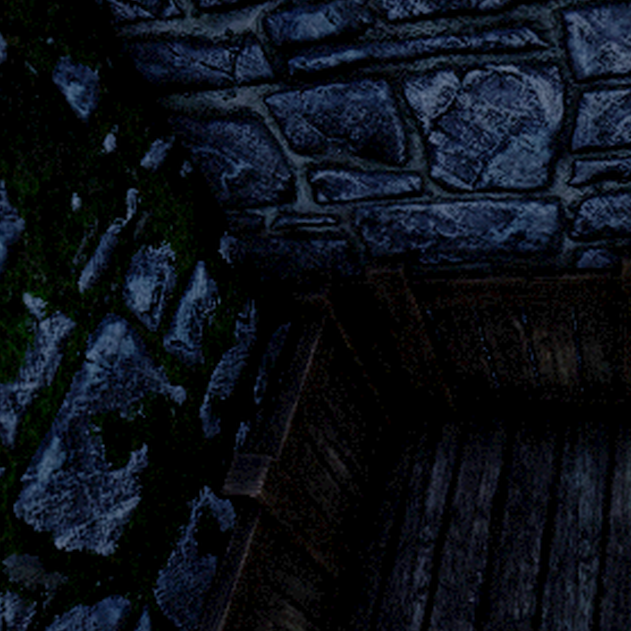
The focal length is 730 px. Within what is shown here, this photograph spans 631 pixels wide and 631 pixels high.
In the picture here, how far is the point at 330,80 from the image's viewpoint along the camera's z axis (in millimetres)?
2538

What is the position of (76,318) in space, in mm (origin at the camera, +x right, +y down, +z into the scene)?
(-727, 36, 2403)

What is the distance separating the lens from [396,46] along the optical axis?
2.37 m

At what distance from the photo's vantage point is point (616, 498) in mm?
3146

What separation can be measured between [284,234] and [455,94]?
100 centimetres

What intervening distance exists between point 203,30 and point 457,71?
0.81m

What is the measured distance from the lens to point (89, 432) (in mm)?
2409

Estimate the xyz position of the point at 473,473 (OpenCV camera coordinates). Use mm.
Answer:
(802, 798, 3514)

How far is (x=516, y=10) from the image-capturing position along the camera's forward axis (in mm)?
2172

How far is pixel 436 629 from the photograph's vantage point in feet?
9.99

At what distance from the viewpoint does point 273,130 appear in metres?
2.77

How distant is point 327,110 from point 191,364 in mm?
1054

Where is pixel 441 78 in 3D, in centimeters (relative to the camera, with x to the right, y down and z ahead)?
(41, -71, 240)

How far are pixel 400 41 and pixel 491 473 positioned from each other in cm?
203

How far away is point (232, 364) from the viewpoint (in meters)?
3.16

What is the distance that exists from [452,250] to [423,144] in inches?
19.4

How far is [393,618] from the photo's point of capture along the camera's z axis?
10.4 ft
